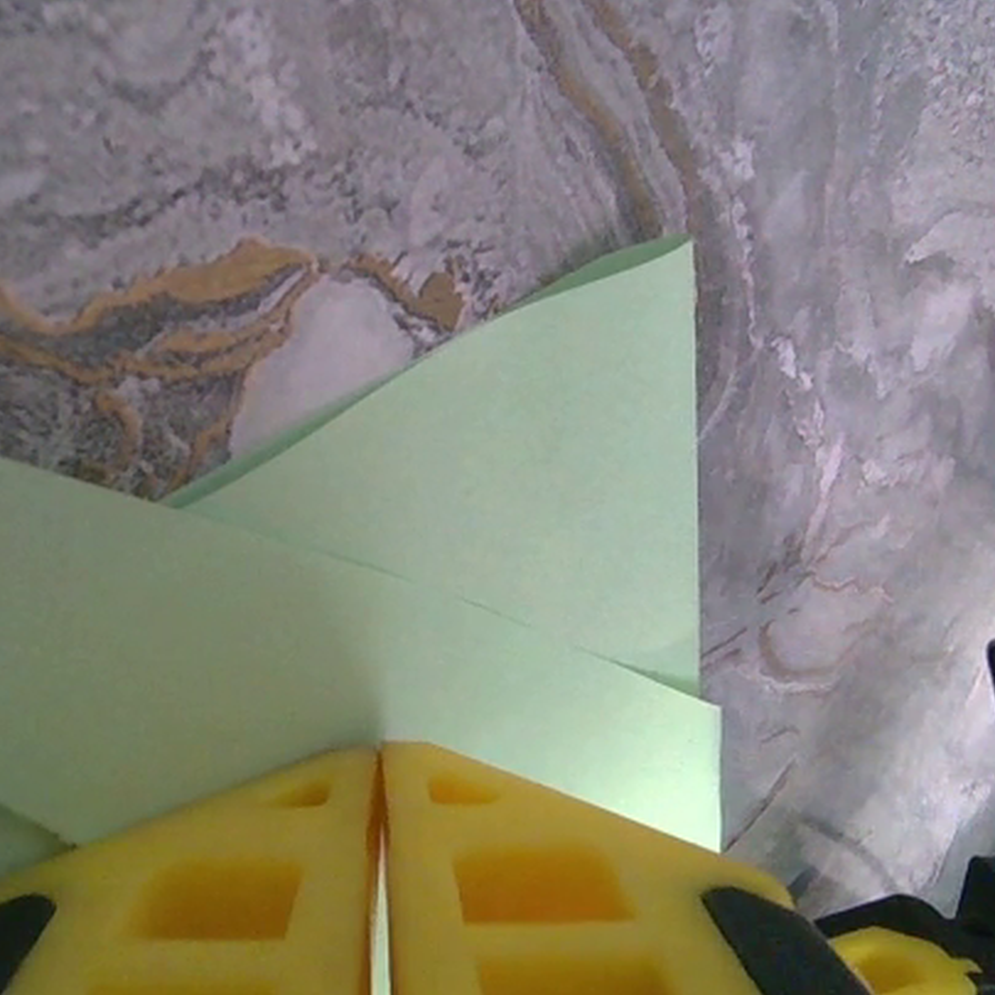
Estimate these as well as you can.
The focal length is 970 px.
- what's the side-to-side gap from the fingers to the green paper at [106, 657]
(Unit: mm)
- Left by 18 millimetres
